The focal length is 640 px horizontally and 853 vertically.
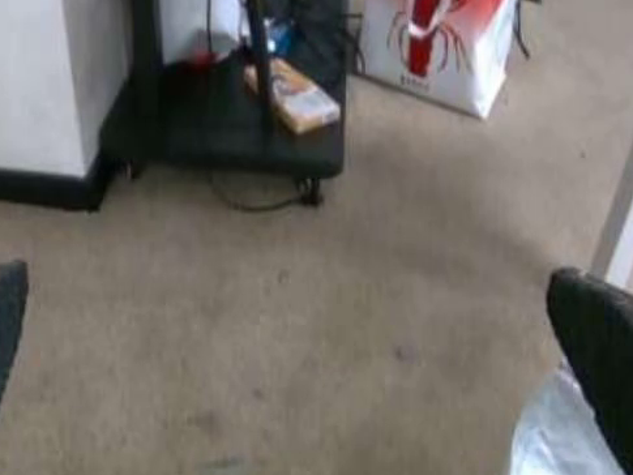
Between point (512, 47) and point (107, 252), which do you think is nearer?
point (107, 252)

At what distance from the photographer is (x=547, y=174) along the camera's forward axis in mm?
1207

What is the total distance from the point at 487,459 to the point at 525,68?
0.91 m

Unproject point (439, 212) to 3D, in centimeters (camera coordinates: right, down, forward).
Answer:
(20.1, -3.0, 109.8)

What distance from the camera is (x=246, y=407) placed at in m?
0.78

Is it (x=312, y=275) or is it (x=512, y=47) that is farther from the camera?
(x=512, y=47)

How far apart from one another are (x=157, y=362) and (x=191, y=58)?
0.51 m

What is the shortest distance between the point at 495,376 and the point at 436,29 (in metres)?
0.59

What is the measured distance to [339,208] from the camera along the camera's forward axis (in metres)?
1.08

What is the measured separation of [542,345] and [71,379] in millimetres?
632

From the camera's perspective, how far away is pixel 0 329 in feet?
0.31

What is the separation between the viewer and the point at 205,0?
3.544ft

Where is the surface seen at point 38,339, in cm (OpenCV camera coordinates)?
(-38.0, 10.6, 82.3)

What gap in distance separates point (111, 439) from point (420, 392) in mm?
391

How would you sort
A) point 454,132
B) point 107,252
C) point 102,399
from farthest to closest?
point 454,132 > point 107,252 > point 102,399

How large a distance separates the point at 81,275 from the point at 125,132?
22.3 centimetres

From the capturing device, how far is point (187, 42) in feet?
3.63

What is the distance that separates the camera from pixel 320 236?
1.03 m

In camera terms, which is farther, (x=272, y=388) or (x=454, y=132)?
(x=454, y=132)

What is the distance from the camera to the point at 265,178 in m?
1.12

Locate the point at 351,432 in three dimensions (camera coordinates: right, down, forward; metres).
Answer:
(0.041, 0.178, 0.777)

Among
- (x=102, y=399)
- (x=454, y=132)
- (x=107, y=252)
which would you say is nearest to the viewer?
(x=102, y=399)

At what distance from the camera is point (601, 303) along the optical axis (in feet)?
0.36
